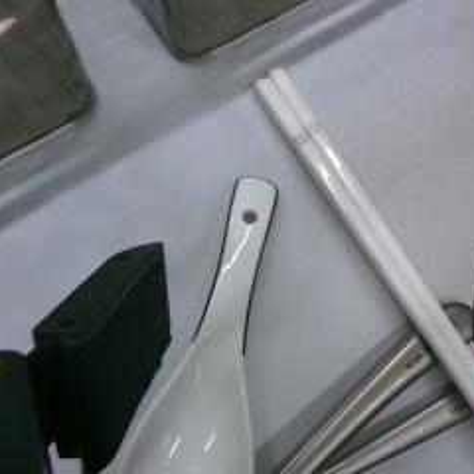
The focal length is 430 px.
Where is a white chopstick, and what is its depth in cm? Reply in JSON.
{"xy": [277, 95], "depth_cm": 18.3}
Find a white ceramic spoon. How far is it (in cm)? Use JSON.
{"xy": [190, 439], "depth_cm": 15.1}
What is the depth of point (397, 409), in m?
0.165
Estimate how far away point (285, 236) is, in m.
0.174
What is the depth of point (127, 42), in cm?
18.1
